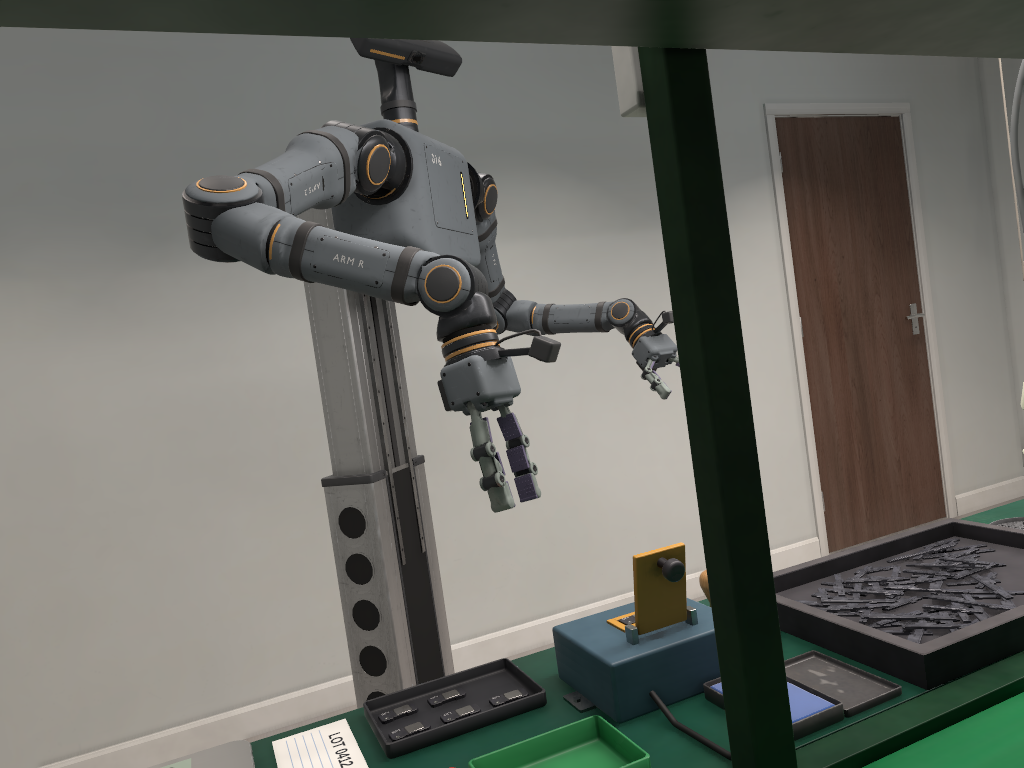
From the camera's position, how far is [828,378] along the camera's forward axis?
3.471 meters

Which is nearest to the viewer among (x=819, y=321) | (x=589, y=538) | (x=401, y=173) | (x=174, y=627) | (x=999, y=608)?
(x=999, y=608)

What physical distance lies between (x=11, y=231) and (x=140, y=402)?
2.016 ft

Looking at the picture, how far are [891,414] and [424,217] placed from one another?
3.099 m

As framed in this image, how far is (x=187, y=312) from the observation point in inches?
95.30

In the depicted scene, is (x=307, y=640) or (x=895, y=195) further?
(x=895, y=195)

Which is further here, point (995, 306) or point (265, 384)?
point (995, 306)

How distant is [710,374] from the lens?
1.861 feet

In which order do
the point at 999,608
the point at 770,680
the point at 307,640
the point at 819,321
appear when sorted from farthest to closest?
the point at 819,321, the point at 307,640, the point at 999,608, the point at 770,680

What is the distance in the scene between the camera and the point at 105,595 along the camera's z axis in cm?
231.9

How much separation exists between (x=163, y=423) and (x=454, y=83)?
1569mm

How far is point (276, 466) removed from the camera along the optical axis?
252.0cm

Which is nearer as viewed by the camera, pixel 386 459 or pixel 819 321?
pixel 386 459

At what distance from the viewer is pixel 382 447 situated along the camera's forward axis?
1407 mm

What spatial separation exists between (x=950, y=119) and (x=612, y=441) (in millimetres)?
2515

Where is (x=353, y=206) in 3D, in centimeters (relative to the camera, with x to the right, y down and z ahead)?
(-26.7, -29.9, 127.4)

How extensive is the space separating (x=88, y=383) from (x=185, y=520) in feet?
1.688

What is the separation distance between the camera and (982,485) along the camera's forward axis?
386.0 cm

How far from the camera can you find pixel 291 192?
1.004m

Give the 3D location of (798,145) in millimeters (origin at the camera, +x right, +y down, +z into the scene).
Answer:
(1297, -1079, 3421)

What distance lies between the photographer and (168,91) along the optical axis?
240.9cm

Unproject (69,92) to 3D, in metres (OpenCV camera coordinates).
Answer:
(-1.347, -0.887, 2.301)

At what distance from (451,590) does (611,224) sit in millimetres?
1549
